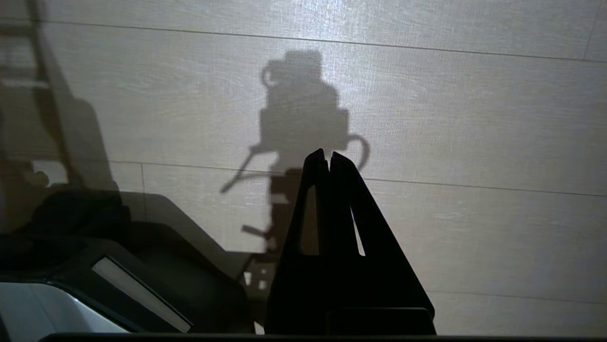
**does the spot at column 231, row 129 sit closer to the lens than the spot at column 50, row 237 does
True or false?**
false

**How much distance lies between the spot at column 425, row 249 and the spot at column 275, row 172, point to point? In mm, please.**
283 millimeters

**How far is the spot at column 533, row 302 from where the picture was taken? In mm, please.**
536 millimeters

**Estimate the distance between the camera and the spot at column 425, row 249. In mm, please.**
509 millimeters

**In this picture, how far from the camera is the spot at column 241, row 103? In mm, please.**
449 millimeters

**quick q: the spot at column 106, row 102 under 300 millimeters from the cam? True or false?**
false

